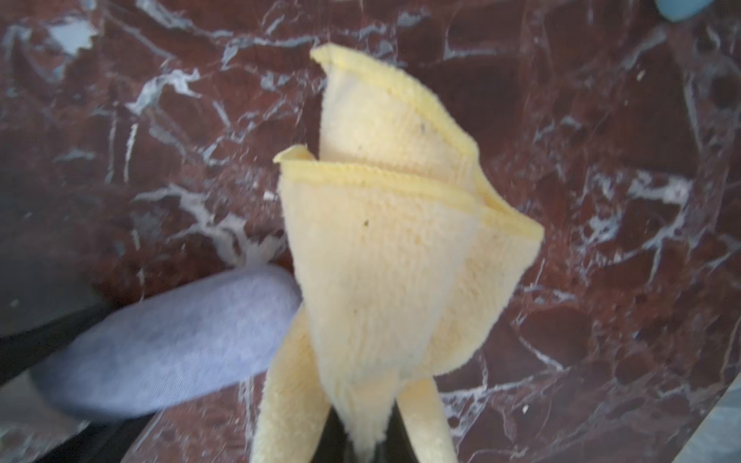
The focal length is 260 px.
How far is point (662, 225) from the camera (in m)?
0.197
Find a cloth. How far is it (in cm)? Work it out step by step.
Position in the image: (181, 344)
Edge pixels: (152, 297), (189, 399)
Size in pixels = sqrt((189 - 152)^2 + (399 - 297)^2) = 109 px
Actual size ≈ 6.0 cm
Depth = focal length * actual size / size in pixels = 260 * 6.0 / 109 = 14.3 cm
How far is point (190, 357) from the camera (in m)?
0.144
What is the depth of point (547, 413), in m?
0.239
